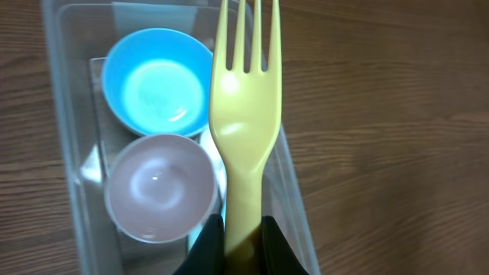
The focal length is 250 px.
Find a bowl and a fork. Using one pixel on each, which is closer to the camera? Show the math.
Bowl: at (160, 186), depth: about 18.2 cm
Fork: at (245, 110), depth: about 9.9 cm
Comparison: 9.9 < 18.2
Closer to the camera: fork
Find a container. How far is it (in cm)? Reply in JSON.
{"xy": [87, 24], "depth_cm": 23.3}
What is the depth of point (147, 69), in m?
0.28
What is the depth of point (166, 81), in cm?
29.2
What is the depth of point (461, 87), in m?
0.56
